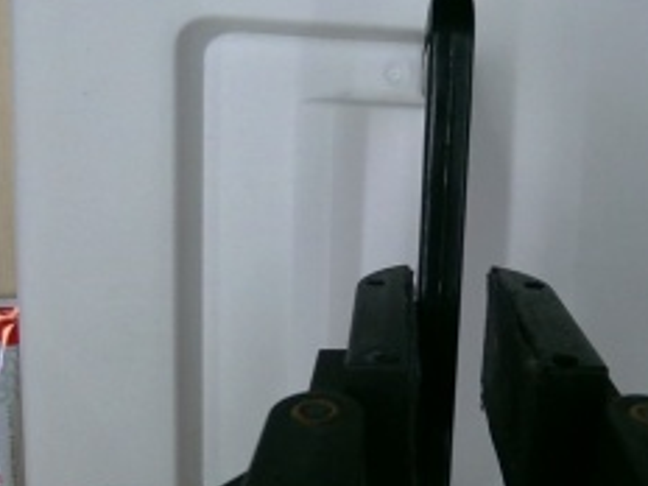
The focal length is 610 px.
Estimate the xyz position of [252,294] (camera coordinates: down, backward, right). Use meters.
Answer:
(0.012, -0.138, -0.016)

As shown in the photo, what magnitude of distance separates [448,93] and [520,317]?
34 mm

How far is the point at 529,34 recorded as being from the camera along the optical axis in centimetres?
13.1

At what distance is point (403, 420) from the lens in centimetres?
7.2

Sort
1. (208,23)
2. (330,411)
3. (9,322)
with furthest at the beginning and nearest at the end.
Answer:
1. (9,322)
2. (208,23)
3. (330,411)

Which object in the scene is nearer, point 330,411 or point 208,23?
point 330,411

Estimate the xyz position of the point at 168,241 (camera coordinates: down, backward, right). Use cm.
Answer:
(0.0, -13.3, -3.2)

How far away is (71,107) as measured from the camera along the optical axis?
0.131 m

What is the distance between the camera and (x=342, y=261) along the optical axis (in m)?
0.138

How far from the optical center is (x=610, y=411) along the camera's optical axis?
67 mm

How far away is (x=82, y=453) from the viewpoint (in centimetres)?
13.6

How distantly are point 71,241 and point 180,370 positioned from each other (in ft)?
0.116

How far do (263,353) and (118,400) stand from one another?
3.3 centimetres

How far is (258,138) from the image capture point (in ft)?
0.445

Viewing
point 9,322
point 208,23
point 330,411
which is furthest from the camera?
point 9,322

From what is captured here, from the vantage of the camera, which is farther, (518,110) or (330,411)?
(518,110)

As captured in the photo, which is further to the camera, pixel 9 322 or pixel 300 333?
pixel 9 322

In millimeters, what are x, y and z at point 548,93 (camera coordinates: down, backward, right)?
(-33, -132, 50)

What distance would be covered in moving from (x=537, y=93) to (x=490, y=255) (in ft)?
0.123

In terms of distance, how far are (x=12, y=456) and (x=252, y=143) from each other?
8.29 inches

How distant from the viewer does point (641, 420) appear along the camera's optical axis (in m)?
0.065

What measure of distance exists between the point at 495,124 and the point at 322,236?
0.046m

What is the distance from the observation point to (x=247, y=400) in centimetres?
14.0
